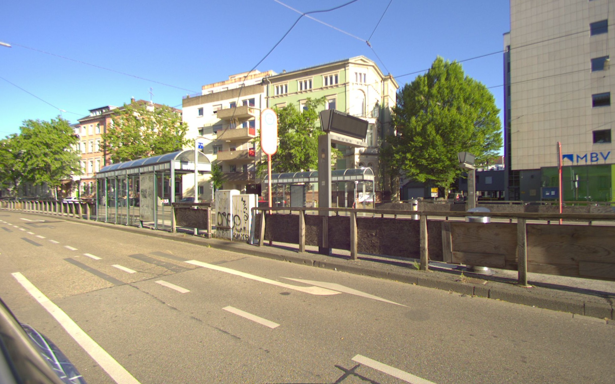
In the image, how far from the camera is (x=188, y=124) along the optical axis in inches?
1857

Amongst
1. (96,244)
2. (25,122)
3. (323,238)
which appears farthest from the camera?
(25,122)

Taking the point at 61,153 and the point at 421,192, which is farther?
the point at 61,153

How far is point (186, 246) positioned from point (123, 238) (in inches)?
141

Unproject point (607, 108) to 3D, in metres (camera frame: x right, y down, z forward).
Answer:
(27.64, -7.29, 28.95)

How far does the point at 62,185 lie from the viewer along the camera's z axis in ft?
209

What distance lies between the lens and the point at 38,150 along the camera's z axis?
51.0m

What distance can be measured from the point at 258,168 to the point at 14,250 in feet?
83.8

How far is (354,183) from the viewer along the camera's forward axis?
2035 cm

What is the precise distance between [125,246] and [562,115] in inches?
1511

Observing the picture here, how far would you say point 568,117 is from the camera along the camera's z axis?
3074 centimetres

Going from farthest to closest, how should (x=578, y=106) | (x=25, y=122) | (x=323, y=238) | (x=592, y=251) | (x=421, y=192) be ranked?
(x=25, y=122) > (x=421, y=192) > (x=578, y=106) > (x=323, y=238) > (x=592, y=251)

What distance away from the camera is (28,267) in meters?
6.90

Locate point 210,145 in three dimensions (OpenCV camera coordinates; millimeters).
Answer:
(-13044, -6234, 45056)

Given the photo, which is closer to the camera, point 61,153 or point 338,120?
point 338,120

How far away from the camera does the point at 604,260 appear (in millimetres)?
4030

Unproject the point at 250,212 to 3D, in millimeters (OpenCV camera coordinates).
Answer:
(-1432, 565, 8743)

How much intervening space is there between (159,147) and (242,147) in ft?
37.4

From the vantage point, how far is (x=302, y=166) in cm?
3293

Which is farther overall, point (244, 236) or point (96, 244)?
point (96, 244)

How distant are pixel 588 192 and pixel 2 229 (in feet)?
129

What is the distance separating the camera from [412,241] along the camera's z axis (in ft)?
18.7

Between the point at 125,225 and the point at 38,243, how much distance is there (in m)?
4.24
